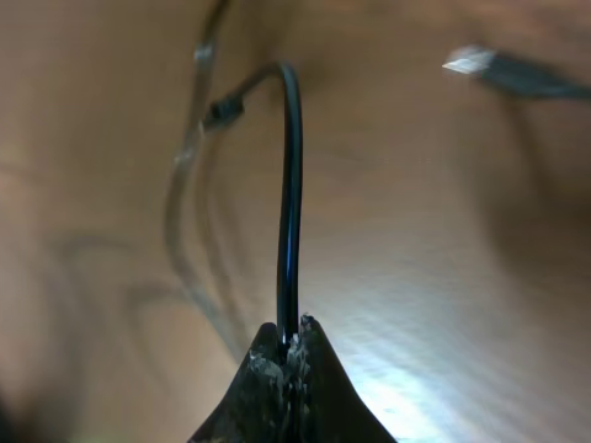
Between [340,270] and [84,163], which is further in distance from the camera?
[84,163]

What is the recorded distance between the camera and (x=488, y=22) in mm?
184

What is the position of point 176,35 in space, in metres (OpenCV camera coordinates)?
(-0.086, -0.134, 0.282)

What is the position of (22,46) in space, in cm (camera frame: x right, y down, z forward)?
(-27.7, -17.8, 39.0)

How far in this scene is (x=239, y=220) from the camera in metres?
0.24

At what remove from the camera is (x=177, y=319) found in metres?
0.25

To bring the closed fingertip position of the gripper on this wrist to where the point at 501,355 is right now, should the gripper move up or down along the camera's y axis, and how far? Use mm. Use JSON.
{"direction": "down", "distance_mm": 21}

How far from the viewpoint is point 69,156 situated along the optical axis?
330 millimetres

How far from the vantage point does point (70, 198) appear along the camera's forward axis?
0.32m

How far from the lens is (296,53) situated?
0.23 metres

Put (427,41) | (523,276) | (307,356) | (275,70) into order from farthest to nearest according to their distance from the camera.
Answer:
(275,70) → (427,41) → (523,276) → (307,356)

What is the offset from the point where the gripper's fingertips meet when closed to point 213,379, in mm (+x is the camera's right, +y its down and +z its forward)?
(-45, 60, 141)

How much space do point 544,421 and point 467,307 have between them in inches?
1.97

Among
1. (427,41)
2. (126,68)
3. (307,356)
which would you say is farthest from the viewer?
(126,68)

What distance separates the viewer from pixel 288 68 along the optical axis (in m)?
0.23

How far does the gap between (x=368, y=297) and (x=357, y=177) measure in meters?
0.06

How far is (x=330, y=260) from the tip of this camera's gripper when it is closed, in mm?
117

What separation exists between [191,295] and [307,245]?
0.285 feet

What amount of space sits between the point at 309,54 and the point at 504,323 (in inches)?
6.65

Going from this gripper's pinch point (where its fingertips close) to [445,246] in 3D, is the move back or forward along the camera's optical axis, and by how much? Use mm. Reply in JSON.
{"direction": "forward", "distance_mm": 88}

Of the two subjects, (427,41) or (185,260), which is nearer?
(427,41)

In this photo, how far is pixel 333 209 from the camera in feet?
0.69

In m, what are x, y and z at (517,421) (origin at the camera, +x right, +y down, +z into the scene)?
(0.089, 0.080, 0.163)

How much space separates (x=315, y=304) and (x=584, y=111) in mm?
145

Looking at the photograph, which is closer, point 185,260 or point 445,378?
point 445,378

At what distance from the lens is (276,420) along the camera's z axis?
6.7 cm
